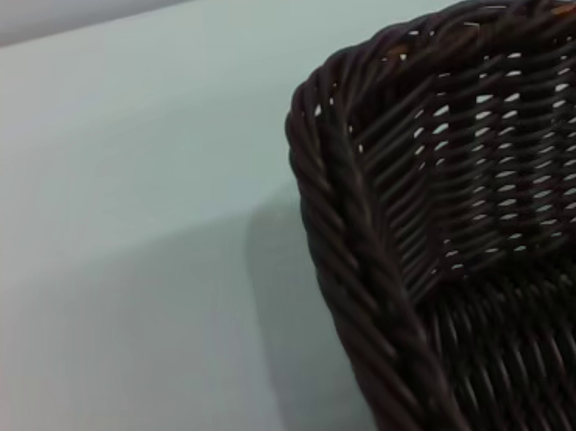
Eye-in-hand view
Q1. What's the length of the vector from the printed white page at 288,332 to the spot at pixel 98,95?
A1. no printed white page visible

